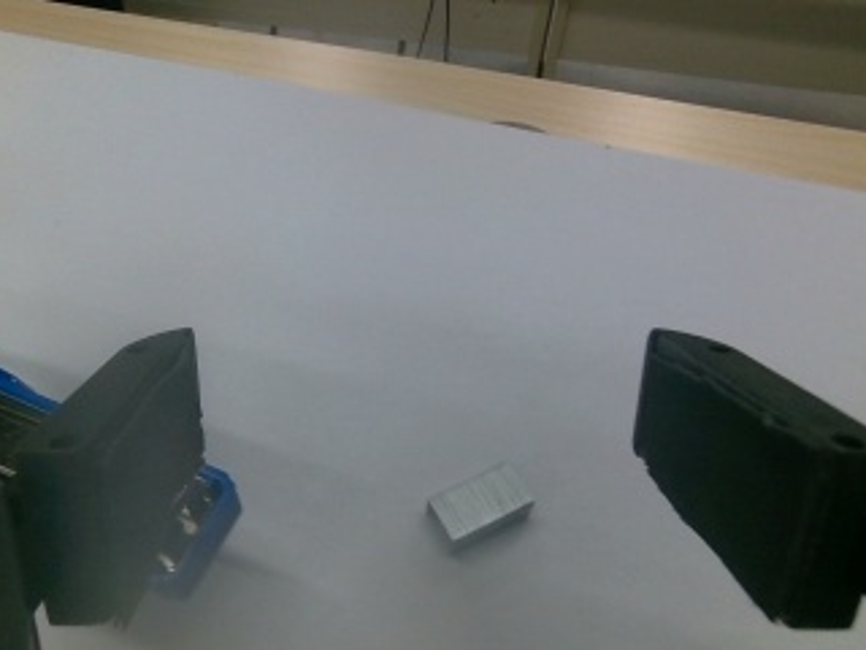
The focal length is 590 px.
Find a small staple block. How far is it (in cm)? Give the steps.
Position in the image: (483, 502)
Edges: (442, 525), (524, 484)
Apparent size = sqrt((524 - 442)^2 + (525 - 484)^2) = 92 px
Actual size ≈ 2.4 cm
Distance = focal length * actual size / apparent size = 590 * 2.4 / 92 = 15.4 cm
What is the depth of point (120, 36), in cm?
41.0
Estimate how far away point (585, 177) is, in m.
0.252
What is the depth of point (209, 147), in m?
0.272
